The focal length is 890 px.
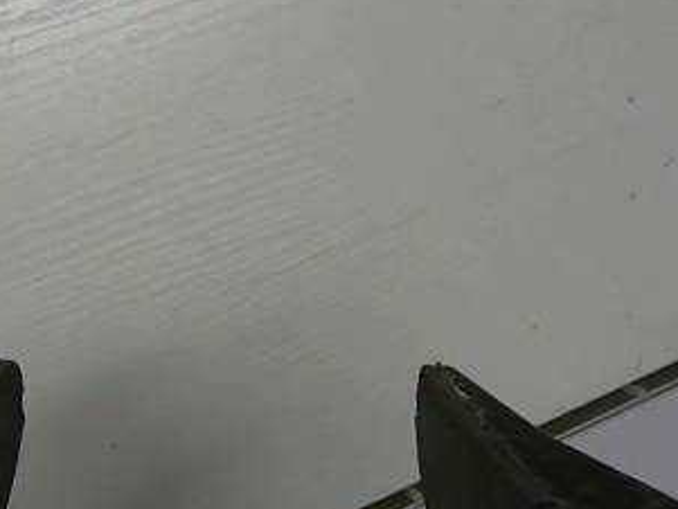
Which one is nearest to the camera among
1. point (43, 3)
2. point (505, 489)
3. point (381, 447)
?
point (505, 489)

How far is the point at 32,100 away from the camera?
0.892 ft

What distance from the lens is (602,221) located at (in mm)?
336

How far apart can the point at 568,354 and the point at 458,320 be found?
0.047 meters

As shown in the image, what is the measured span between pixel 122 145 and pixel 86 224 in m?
0.028

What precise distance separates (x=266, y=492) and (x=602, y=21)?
20.5cm

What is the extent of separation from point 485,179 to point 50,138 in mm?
150

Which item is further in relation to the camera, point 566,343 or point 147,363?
point 566,343

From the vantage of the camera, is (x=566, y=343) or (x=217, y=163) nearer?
(x=217, y=163)

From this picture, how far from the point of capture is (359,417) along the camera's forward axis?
1.040 ft

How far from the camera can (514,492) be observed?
0.095 metres

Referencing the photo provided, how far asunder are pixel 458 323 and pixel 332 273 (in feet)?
0.168

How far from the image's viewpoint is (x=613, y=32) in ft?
1.075

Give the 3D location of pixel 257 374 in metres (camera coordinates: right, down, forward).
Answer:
(-0.028, 0.042, 0.304)

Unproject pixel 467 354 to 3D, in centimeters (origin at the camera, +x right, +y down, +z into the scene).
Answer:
(4.6, 3.7, 32.6)

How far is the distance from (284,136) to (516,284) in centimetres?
10.2

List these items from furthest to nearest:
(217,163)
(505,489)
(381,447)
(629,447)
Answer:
(629,447), (381,447), (217,163), (505,489)

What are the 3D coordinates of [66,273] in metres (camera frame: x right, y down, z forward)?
(-0.089, 0.006, 0.281)

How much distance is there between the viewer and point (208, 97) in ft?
0.945

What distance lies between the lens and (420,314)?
319 millimetres

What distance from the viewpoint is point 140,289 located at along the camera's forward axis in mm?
289

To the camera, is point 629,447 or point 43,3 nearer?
point 43,3

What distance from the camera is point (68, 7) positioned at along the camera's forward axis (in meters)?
0.272
